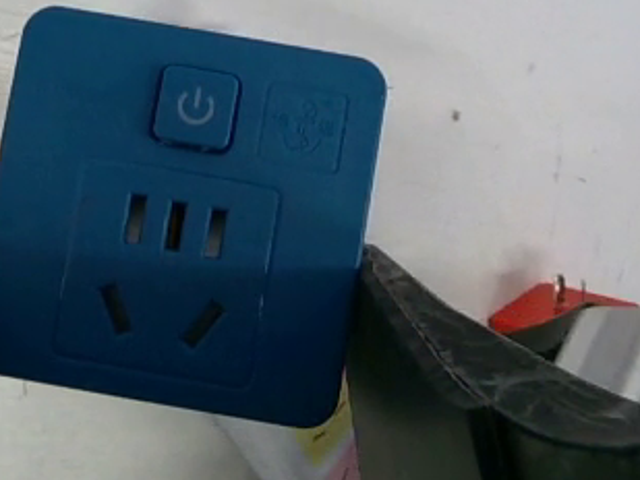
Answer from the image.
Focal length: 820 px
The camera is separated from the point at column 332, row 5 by 34.4 cm.
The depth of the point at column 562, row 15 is 47.9 cm.
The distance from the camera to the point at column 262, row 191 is 12.8 cm.
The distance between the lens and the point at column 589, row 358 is 24.8 cm.
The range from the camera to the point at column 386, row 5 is 36.8 cm.
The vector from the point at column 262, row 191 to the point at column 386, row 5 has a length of 26.3 cm.
